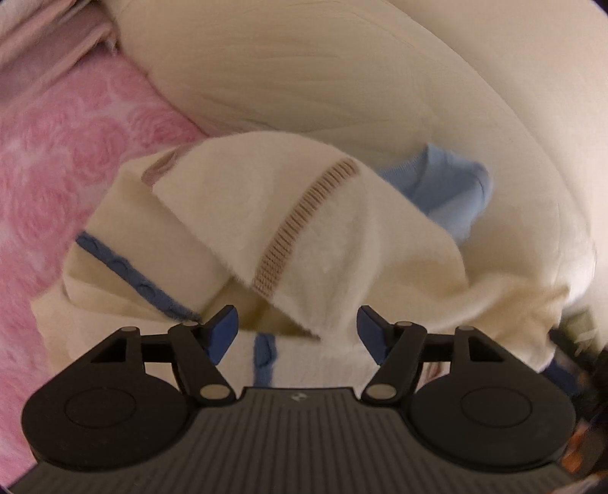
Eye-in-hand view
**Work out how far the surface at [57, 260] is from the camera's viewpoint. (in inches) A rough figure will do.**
Approx. 10 in.

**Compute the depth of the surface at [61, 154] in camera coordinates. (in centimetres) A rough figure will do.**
Approx. 29 cm.

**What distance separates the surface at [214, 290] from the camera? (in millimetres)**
Approx. 202 mm.

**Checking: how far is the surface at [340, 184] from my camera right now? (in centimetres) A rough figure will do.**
Approx. 19 cm.

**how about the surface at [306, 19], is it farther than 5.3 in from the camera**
Yes.

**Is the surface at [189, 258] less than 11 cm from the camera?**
No.

